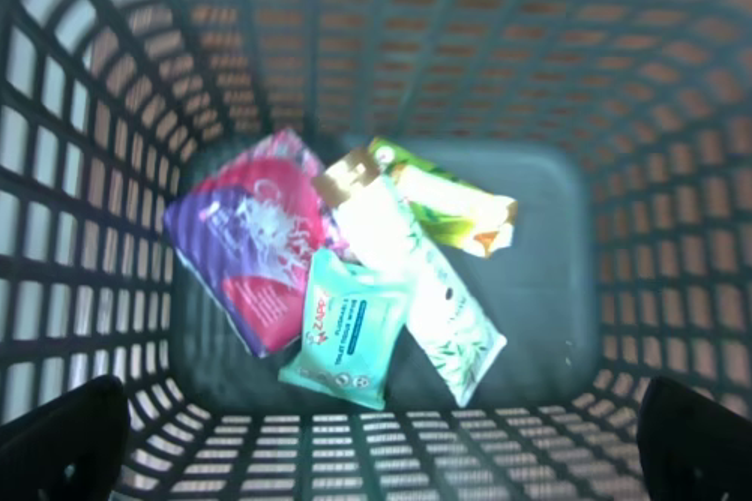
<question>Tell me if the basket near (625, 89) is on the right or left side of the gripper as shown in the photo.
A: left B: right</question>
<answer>B</answer>
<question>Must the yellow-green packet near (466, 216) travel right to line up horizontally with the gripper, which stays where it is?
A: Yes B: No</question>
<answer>B</answer>
